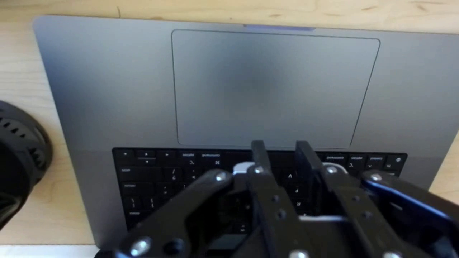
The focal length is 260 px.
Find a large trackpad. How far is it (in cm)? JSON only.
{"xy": [271, 87], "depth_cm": 21.8}
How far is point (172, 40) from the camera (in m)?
0.197
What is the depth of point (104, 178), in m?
0.255
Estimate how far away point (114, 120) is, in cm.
22.6
